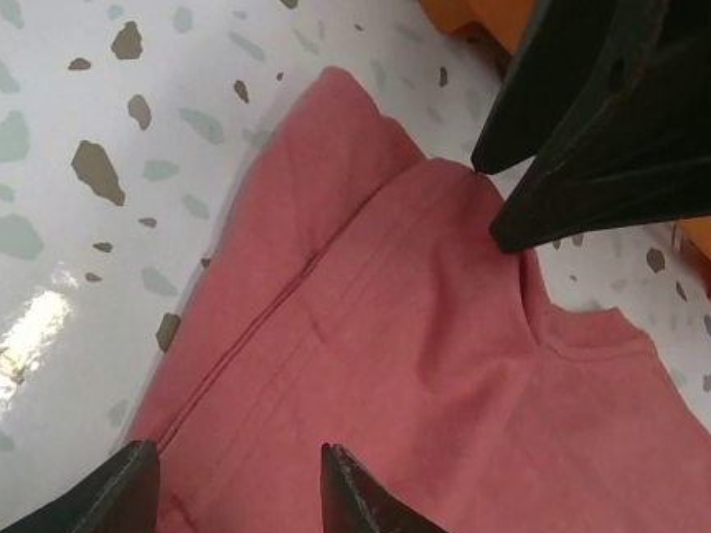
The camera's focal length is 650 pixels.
**Question:** Which direction, left or right, aligns the end effector with the pink cloth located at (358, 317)? Return JSON.
**Answer:** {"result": "right"}

**Question:** After going 19 cm forward, am I still short of the pink cloth? Return JSON.
**Answer:** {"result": false}

